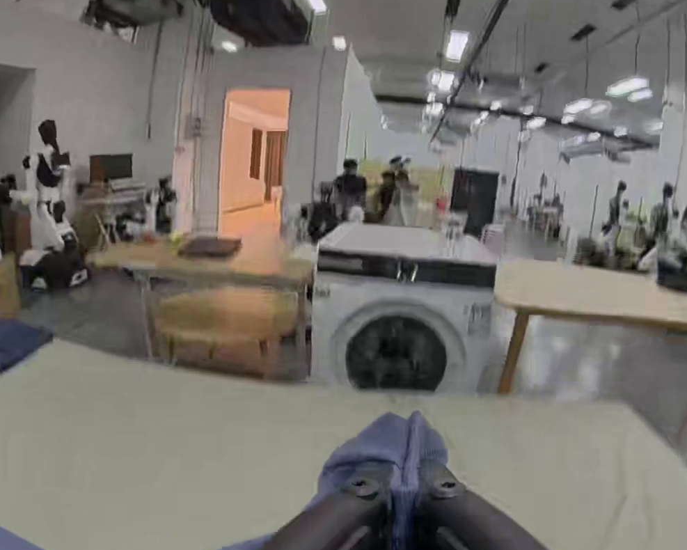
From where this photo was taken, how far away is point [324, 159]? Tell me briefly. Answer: That's 604 centimeters.
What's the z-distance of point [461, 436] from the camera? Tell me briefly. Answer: The depth is 74 centimeters.
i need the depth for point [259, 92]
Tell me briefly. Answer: I'd say 589 centimeters.
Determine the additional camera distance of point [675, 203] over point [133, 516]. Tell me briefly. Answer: Point [675, 203] is 320 centimeters farther back.
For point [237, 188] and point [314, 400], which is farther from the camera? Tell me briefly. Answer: Point [237, 188] is deeper.
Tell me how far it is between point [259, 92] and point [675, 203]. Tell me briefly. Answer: Best guess: 623 centimeters.
